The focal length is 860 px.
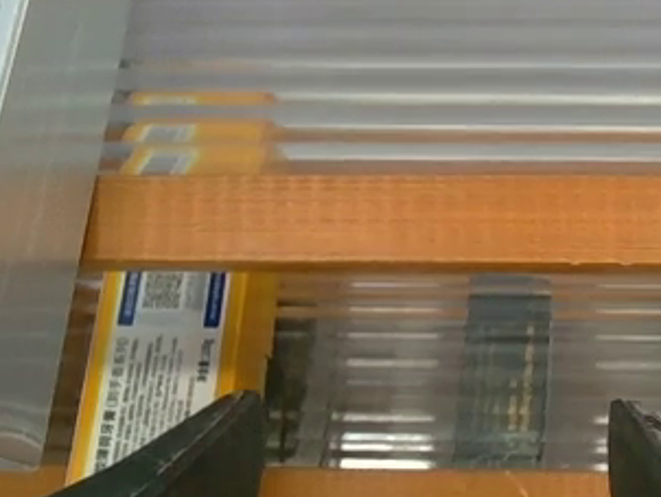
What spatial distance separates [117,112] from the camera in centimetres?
21.1

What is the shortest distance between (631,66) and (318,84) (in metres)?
0.075

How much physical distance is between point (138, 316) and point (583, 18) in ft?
0.543

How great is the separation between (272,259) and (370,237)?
2.1cm

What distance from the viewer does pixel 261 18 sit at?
0.694 feet

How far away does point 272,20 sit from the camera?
0.211 metres

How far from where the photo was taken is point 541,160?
0.649 ft

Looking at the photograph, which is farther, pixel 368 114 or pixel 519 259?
pixel 368 114

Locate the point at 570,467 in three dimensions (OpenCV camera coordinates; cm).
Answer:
(8.2, 7.6, 28.4)

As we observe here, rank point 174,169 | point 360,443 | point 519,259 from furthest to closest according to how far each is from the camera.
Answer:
point 360,443, point 174,169, point 519,259

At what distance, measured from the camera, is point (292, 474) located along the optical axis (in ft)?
0.971

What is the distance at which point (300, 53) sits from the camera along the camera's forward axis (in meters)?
0.207

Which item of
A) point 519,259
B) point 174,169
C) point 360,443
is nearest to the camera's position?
point 519,259

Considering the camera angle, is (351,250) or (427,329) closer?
(351,250)

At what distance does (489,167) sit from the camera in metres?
0.199

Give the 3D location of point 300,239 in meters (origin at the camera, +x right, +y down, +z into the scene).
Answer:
(-0.006, -0.002, 0.182)

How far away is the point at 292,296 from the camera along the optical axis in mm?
325

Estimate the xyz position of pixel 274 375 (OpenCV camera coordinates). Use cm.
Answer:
(-1.9, 4.6, 31.3)

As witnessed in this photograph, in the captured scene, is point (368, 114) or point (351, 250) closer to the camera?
point (351, 250)

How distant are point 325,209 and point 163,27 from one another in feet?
0.222

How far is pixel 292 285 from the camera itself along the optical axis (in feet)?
1.070

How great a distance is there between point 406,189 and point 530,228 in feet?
0.091
